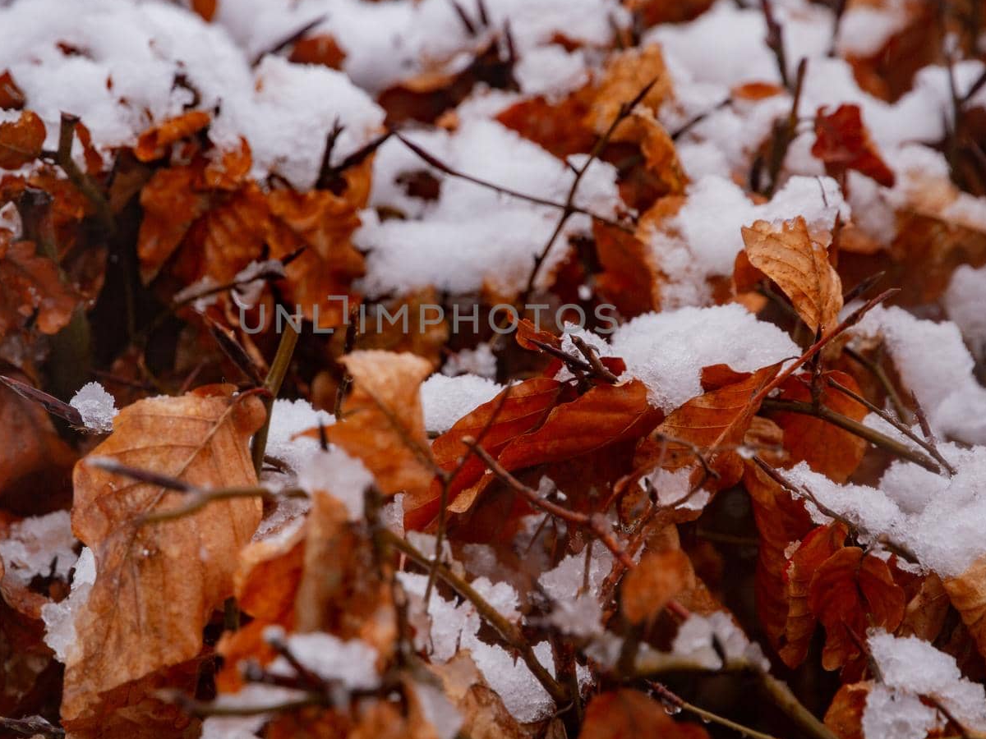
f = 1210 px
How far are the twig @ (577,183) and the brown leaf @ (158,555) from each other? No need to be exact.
14 centimetres
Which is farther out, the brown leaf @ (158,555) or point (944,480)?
point (944,480)
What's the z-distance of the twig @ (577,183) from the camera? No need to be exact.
It's about 30 centimetres away.
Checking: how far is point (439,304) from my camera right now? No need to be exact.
Roughly 31 centimetres.
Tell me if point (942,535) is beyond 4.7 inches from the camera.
Yes
